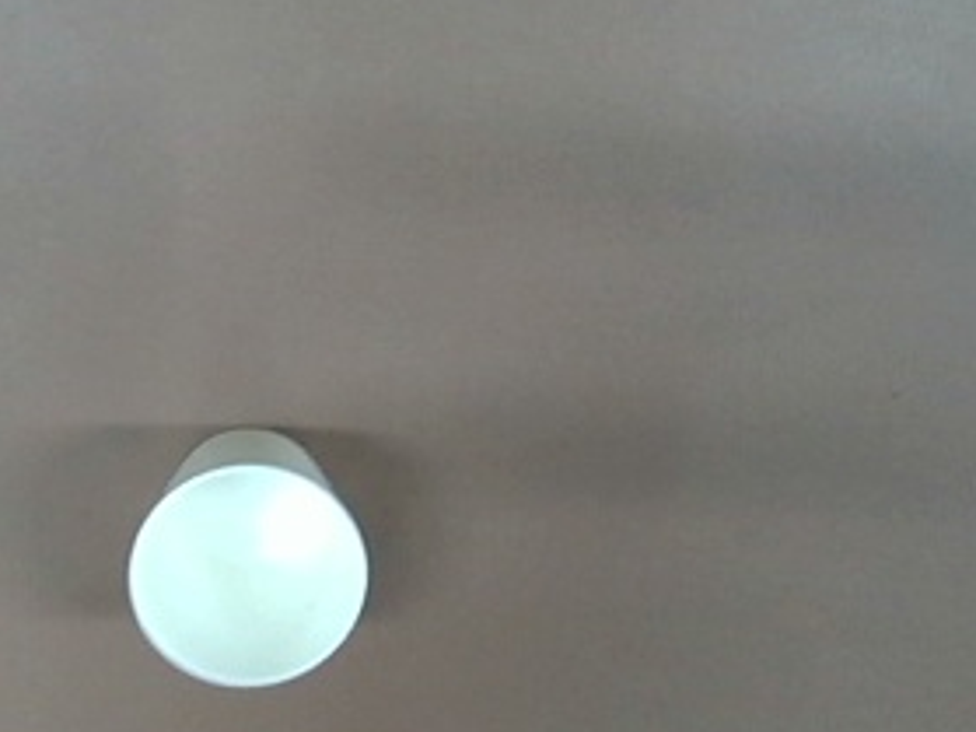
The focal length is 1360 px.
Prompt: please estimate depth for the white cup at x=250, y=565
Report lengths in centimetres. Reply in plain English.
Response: From the viewpoint of this photo, the white cup at x=250, y=565 is 44.6 cm away.

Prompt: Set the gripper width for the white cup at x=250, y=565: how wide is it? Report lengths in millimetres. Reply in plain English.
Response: From the image, the width of the white cup at x=250, y=565 is estimated at 77 mm.

